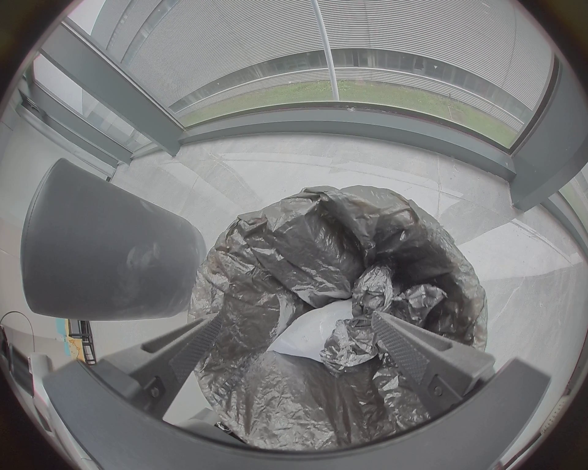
**What distance separates the surface at column 417, row 173 from the surface at column 173, row 179?**
90.6 centimetres

**Farther one, the surface at column 392, row 334 or the surface at column 417, row 173?**
The surface at column 417, row 173

**What's the range from the camera to the surface at column 173, row 179?**
60.6 centimetres

**what is distance of the surface at column 436, row 191 to the camera**
27.4 centimetres

**What is the true 3D distance from the surface at column 436, row 191 to the surface at column 392, row 334?**
37.0 centimetres

**What's the camera's distance to the surface at column 355, row 107?**
34.7 centimetres

